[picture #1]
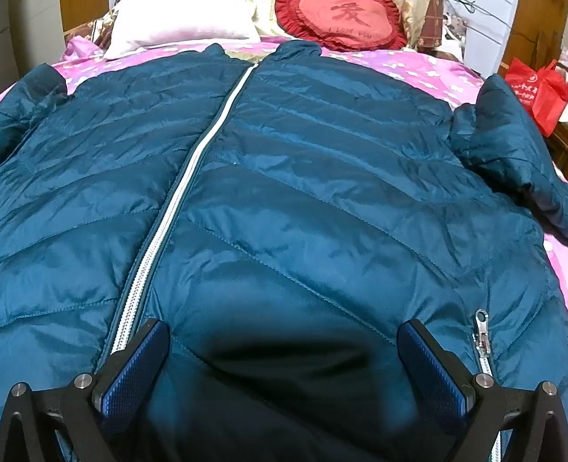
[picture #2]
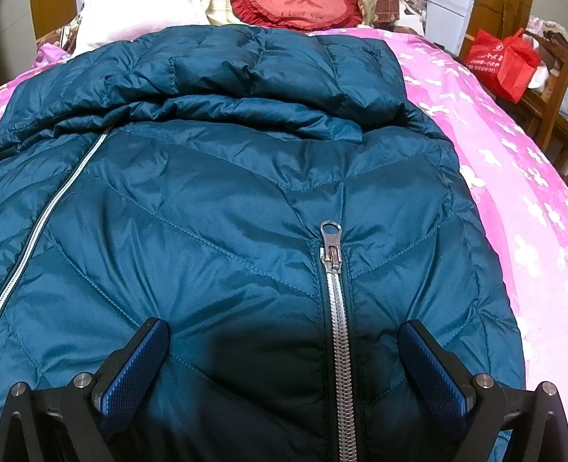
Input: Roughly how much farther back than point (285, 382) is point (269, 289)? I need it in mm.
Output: 22 millimeters
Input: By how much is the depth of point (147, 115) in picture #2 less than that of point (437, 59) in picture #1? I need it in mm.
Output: 501 millimeters
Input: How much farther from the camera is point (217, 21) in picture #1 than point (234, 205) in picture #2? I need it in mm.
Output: 424 millimeters
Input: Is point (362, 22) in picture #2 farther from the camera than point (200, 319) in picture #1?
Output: yep
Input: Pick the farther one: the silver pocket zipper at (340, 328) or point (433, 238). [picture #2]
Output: point (433, 238)
